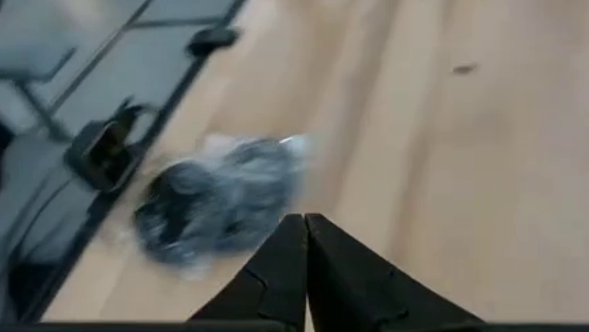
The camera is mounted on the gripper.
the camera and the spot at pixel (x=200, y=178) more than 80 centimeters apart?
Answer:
no
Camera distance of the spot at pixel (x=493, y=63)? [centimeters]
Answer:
35.9 centimeters
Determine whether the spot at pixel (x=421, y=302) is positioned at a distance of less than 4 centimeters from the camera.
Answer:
no
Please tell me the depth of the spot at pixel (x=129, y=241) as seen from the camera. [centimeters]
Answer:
33.8 centimeters
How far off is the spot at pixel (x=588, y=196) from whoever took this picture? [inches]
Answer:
10.6 inches
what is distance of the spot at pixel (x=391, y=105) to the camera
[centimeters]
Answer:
35.7 centimeters
